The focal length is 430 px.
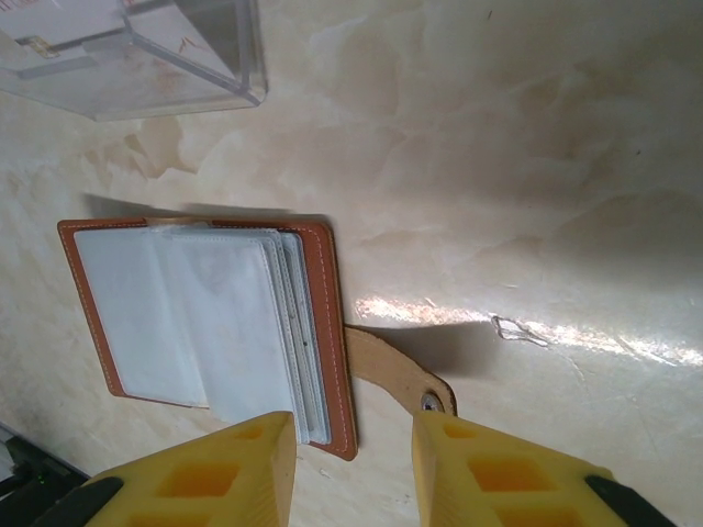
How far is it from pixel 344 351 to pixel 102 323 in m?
0.14

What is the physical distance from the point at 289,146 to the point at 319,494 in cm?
16.8

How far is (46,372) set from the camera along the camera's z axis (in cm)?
35.1

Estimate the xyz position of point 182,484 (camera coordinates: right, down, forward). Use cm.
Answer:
(-2.7, 3.5, 6.9)

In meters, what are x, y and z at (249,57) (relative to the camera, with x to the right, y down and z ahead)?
(-0.034, -0.070, 0.143)

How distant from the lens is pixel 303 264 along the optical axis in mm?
159

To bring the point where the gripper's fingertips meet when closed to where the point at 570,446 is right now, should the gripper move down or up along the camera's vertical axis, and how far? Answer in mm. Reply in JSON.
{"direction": "down", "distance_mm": 21}

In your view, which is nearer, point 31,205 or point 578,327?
point 578,327

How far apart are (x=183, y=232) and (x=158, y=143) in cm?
4.1

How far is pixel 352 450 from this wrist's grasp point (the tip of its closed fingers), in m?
0.10

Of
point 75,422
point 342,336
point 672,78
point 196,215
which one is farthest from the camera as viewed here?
point 75,422

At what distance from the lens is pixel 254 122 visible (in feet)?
0.51

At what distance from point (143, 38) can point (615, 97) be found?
12.9cm

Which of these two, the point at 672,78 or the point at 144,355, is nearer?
the point at 672,78

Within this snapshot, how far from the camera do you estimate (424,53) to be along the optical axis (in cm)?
11.8

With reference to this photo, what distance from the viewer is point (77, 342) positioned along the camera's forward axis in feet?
0.98

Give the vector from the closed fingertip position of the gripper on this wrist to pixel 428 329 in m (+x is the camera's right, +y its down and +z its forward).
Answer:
(0.026, -0.014, 0.055)

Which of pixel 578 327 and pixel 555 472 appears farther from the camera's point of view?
pixel 578 327

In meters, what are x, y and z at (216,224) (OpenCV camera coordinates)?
(-0.056, -0.018, 0.180)

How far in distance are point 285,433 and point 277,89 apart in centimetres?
11.2

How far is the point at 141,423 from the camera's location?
0.29 meters

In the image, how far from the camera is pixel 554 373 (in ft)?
0.43

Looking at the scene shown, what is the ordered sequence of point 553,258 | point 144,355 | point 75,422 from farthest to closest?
1. point 75,422
2. point 144,355
3. point 553,258

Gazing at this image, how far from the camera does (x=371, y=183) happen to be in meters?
0.14

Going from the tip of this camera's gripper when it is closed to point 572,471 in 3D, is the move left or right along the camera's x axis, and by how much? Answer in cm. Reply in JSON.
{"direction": "right", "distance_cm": 3.2}

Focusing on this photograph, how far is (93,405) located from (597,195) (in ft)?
1.17

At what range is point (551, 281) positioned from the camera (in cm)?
12.2
